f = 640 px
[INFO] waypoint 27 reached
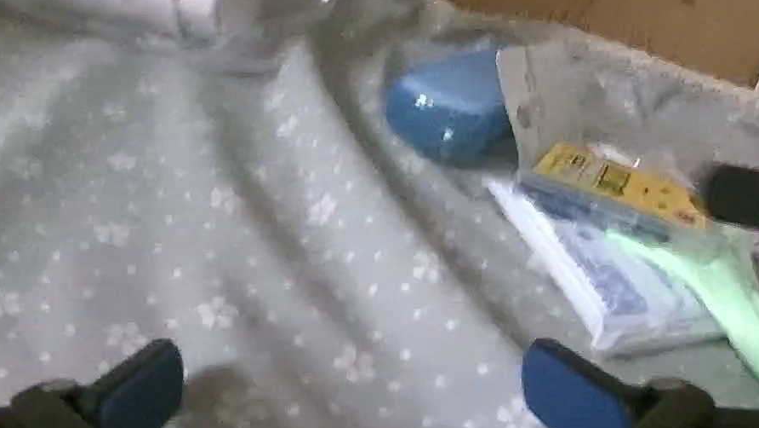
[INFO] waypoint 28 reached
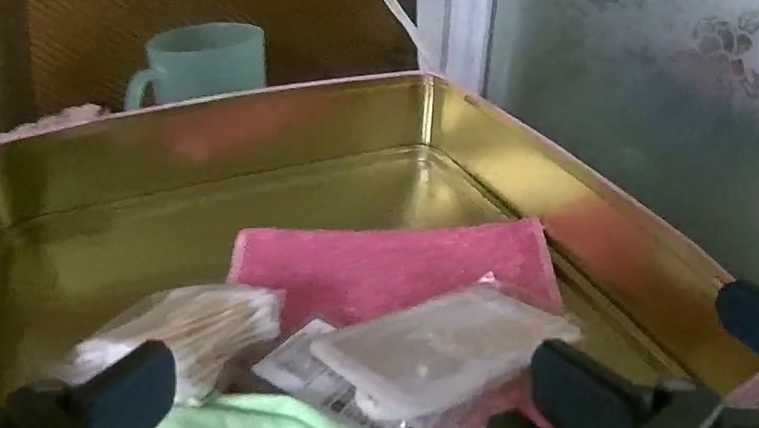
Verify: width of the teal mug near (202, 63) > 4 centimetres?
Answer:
yes
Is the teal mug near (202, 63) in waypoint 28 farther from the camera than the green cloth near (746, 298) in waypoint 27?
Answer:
yes
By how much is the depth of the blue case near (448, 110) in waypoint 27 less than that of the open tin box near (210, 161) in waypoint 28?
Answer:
10.5 centimetres
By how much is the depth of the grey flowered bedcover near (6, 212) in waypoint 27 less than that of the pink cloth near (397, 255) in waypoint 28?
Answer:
15.2 centimetres
